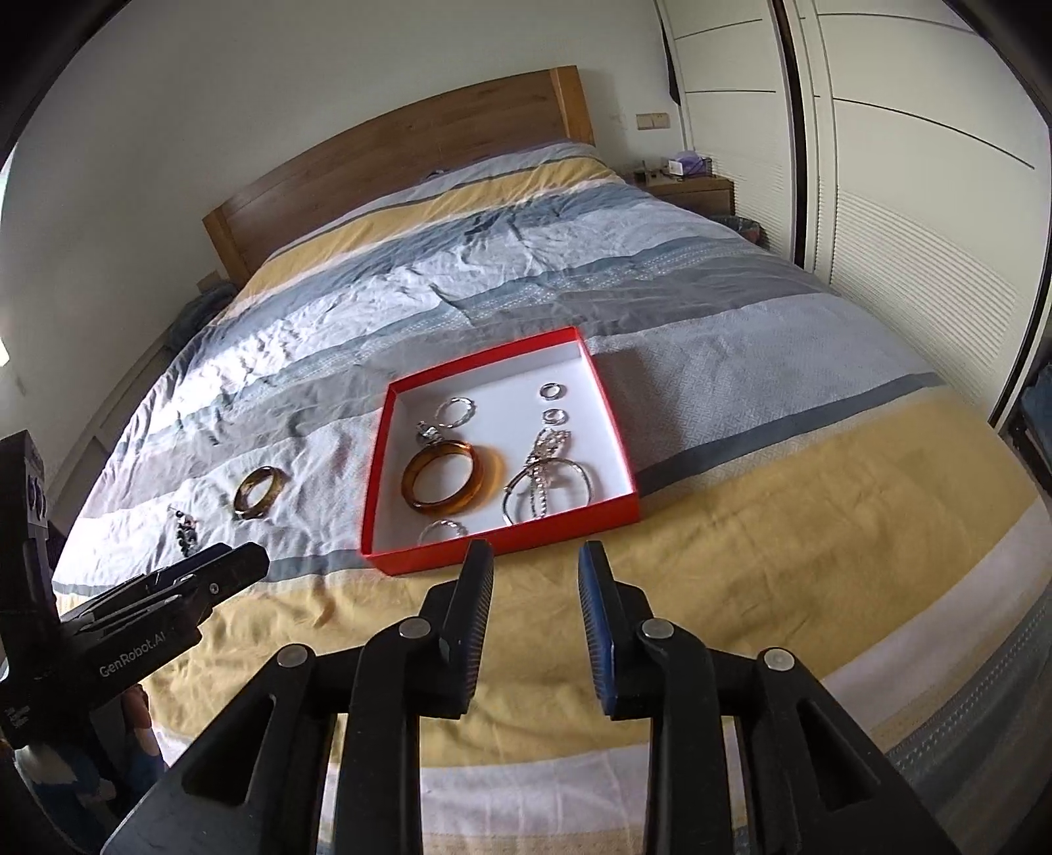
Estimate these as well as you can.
The red box vs the wooden headboard, which is nearer the lens?
=> The red box
Which lies at a shorter distance from the camera: the striped duvet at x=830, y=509 or the nightstand?
=> The striped duvet
How wide must the gripper open to fit around the red box in cm?
=> Approximately 22.0 cm
The nightstand at x=703, y=194 from the striped duvet at x=830, y=509, distance in cm?
=> Approximately 162.3 cm
Judging from the image, how far is the red box at x=502, y=378 from the wooden headboard at x=454, y=129 in cm?
=> Approximately 157.3 cm
